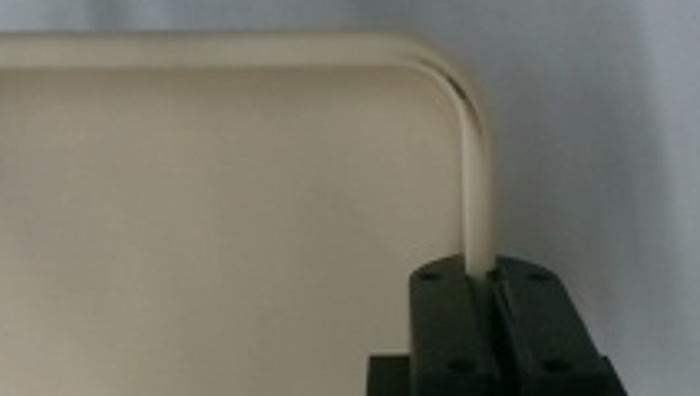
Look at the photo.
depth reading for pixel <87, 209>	0.135 m.
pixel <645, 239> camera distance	0.134 m.
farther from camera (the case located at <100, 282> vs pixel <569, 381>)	The case located at <100, 282>.
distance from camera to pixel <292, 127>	0.118 m.
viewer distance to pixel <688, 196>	0.130 m.
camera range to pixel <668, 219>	0.132 m.
